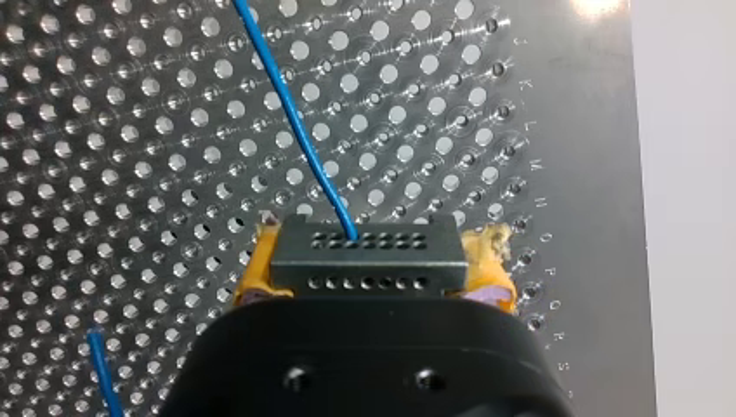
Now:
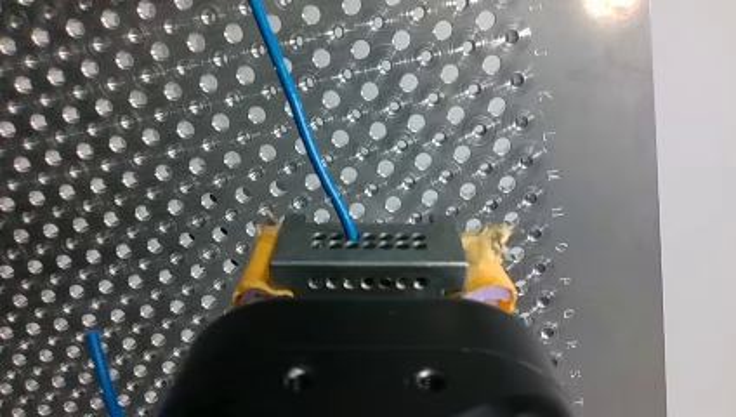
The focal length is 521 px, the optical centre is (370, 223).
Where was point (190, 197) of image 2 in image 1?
[170, 194]
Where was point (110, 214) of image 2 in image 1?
[90, 213]
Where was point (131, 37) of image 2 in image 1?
[106, 32]
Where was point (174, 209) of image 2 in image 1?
[155, 206]
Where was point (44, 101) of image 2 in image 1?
[20, 99]
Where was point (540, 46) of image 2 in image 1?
[520, 34]
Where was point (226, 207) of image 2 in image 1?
[207, 204]
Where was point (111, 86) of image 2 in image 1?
[89, 82]
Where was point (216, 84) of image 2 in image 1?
[194, 78]
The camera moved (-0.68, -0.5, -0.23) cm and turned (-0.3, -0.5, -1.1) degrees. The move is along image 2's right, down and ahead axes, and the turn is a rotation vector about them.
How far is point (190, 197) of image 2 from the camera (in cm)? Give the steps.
Same point in image 1: (170, 194)
Lens distortion: small
With the camera's turn undone = (170, 194) rotated by (0.3, 0.5, 1.1) degrees = (176, 188)
Shift in x = 176 - 190 = -14 px
Pixels from centre = 176 - 370 = -194 px
Depth = (focal length * move right - pixels from centre * move ahead) / shift = (521 * (-0.68) - (-194) * (-0.23)) / (-14) = (-354.28 - 44.62) / (-14) = -398.9 / (-14) = 28.5 cm
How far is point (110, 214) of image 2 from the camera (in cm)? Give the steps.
Same point in image 1: (90, 213)
Lens distortion: small
With the camera's turn undone = (90, 213) rotated by (0.3, 0.5, 1.1) degrees = (96, 205)
Shift in x = 96 - 110 = -14 px
Pixels from centre = 96 - 370 = -274 px
Depth = (focal length * move right - pixels from centre * move ahead) / shift = (521 * (-0.68) - (-274) * (-0.23)) / (-14) = (-354.28 - 63.02) / (-14) = -417.3 / (-14) = 29.8 cm
